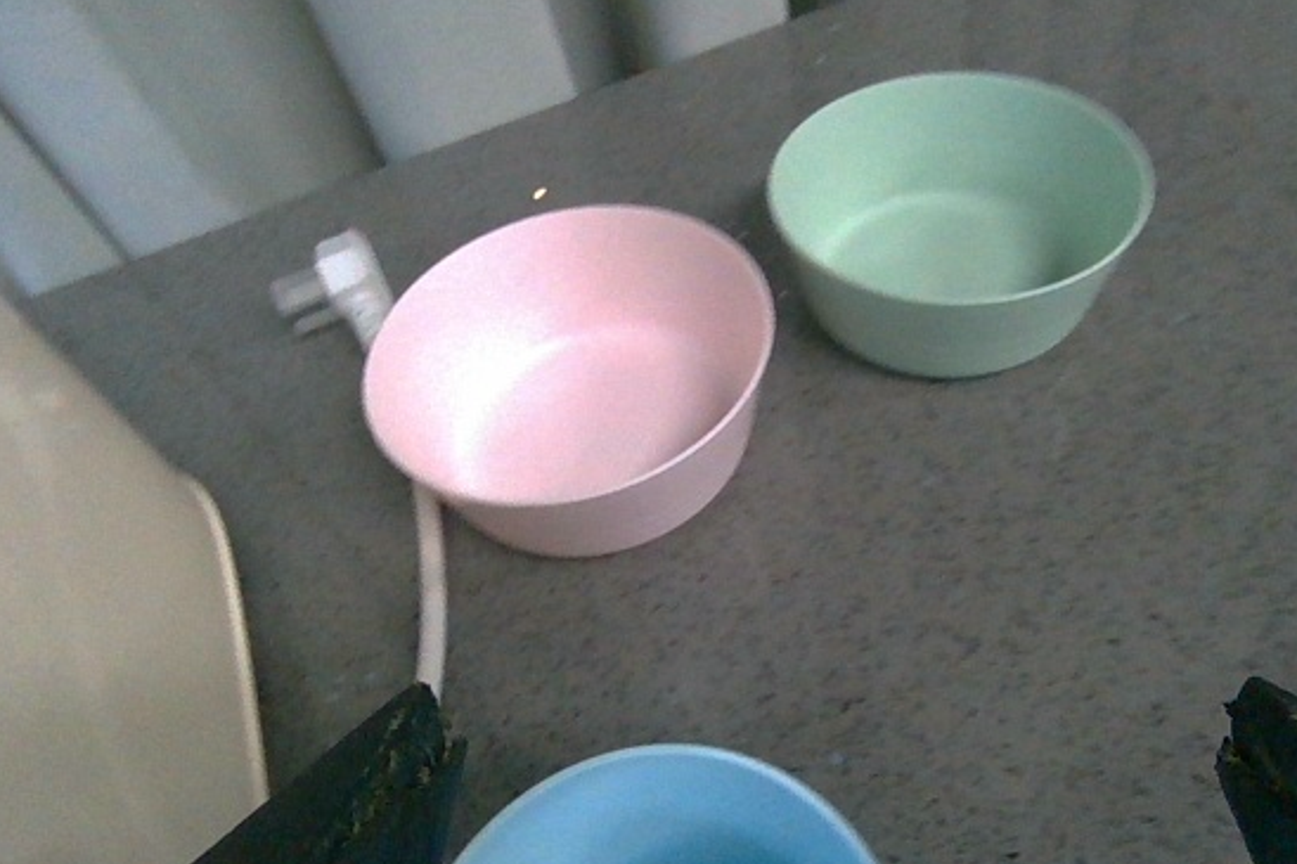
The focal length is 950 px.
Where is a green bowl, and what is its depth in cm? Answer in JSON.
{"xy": [957, 211], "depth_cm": 34.7}
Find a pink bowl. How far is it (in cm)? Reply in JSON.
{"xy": [562, 377], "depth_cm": 31.7}
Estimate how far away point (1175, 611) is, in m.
0.250
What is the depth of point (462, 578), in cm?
28.0
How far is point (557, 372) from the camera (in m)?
0.319
